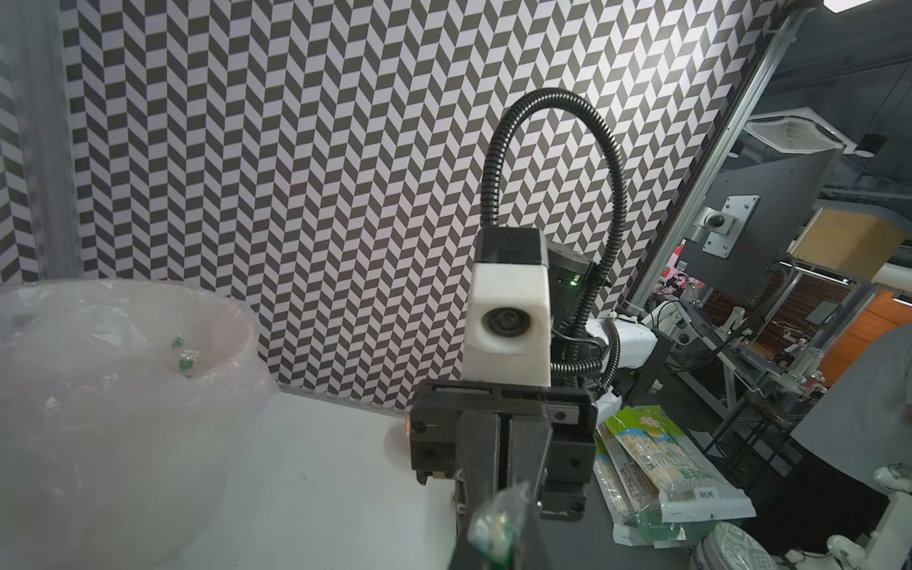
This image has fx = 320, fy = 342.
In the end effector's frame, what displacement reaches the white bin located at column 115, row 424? Left: 10.5 inches, down: 3.4 inches, forward: 4.2 inches
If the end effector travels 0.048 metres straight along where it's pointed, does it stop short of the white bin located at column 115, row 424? Yes
